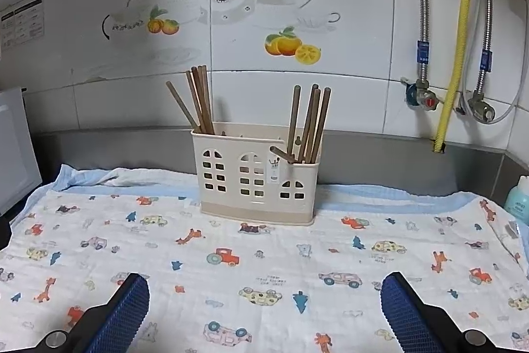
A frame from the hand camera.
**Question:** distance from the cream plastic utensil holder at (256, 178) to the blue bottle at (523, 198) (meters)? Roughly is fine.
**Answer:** 0.48 meters

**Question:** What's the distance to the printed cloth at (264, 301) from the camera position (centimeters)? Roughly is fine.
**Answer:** 35 centimeters

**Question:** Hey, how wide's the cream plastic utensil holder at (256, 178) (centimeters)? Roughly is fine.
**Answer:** 19 centimeters

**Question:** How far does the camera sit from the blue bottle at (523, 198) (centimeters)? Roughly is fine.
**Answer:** 40 centimeters

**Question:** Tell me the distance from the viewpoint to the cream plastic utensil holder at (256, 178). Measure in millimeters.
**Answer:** 456 millimeters

